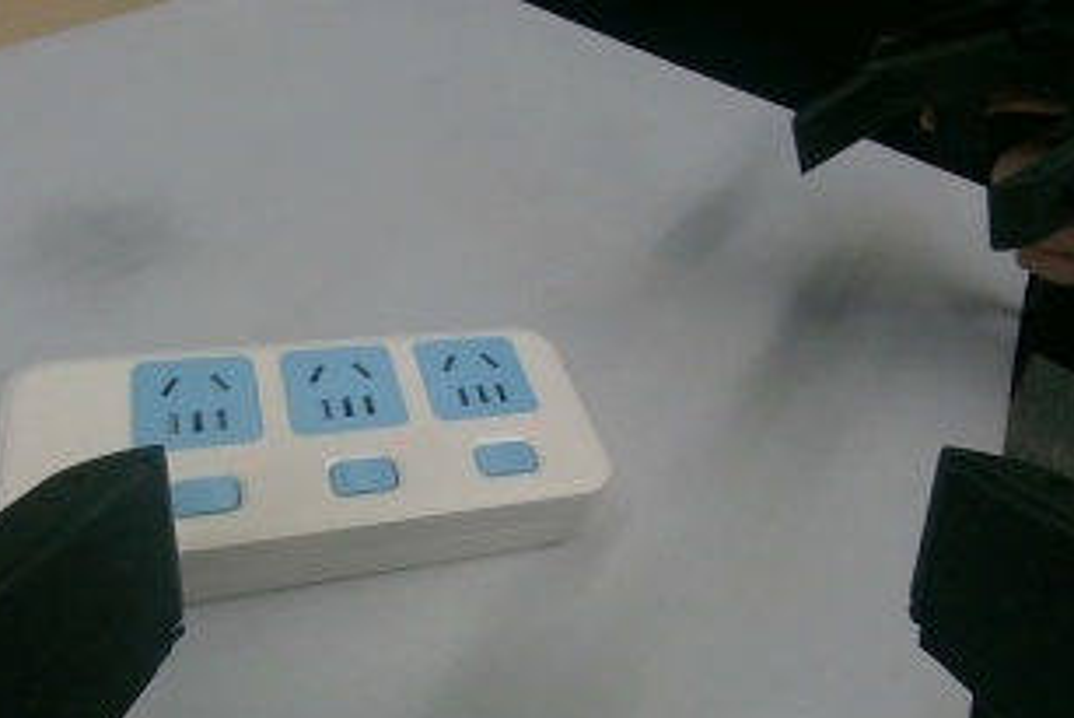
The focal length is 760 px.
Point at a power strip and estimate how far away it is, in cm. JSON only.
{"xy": [376, 453], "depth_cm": 21.4}
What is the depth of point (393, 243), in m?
0.330
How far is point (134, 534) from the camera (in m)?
0.079
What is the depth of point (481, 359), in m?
0.247
